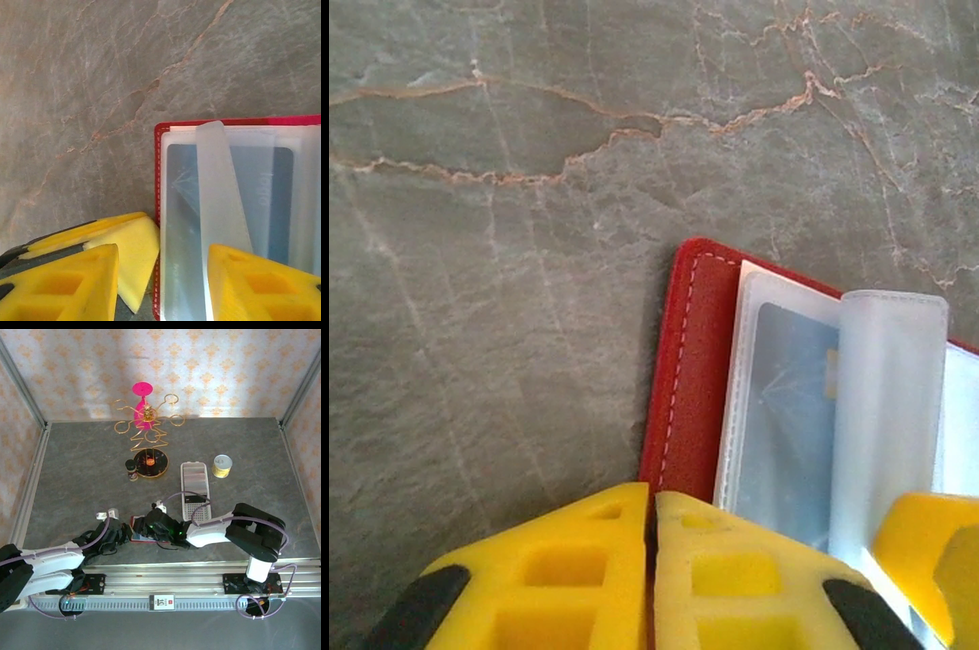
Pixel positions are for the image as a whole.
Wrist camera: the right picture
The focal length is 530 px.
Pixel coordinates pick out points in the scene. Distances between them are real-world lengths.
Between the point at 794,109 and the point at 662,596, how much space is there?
0.117 metres

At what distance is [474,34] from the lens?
0.088 metres

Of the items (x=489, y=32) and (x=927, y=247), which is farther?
(x=927, y=247)

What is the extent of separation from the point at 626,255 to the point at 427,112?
0.133ft

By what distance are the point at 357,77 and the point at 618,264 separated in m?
0.050

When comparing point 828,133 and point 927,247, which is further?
point 927,247

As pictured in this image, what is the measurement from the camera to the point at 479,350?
0.083m

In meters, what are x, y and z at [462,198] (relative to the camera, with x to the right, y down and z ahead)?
(-0.030, -0.020, 0.084)

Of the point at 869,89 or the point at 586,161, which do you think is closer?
the point at 586,161

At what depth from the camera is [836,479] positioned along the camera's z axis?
11.2 cm

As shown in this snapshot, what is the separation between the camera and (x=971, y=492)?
147 millimetres

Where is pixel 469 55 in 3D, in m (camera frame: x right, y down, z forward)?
(-0.031, -0.045, 0.087)

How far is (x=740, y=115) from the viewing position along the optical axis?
0.122m

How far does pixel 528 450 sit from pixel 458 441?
11 mm

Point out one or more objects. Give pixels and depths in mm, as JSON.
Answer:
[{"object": "red card holder", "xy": [689, 366], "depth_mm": 100}]

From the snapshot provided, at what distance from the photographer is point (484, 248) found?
0.085 meters

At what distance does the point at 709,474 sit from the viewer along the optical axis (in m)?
0.101

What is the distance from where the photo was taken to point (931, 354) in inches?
4.43
